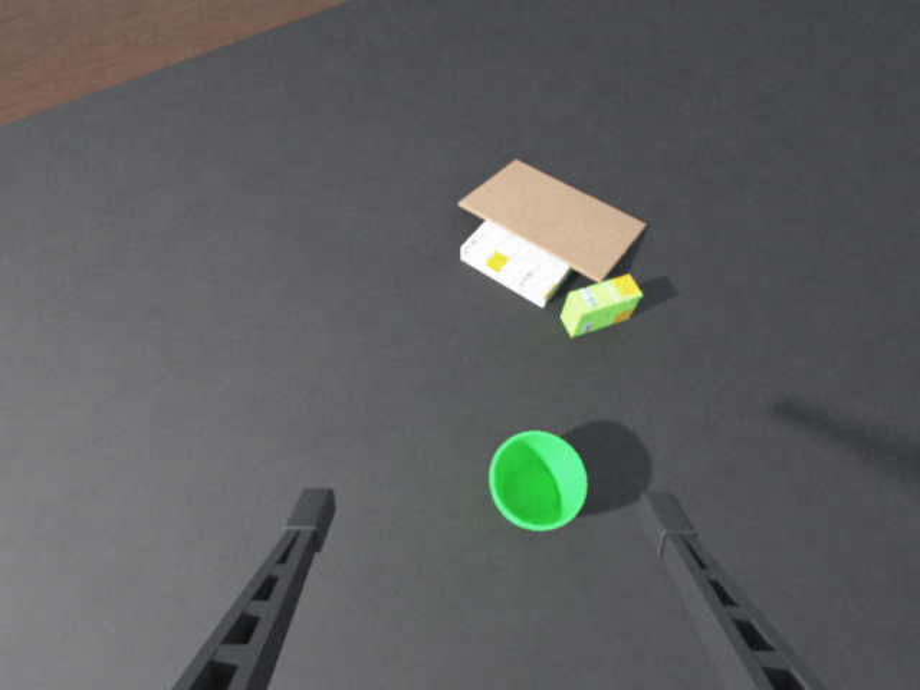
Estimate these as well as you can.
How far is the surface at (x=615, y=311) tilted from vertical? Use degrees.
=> ~0°
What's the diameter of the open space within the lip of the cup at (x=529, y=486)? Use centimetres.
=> ~5.7 cm
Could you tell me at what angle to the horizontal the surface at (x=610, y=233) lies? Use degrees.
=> ~11°
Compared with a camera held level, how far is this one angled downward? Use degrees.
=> ~62°
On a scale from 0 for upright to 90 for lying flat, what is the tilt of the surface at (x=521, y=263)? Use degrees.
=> ~90°
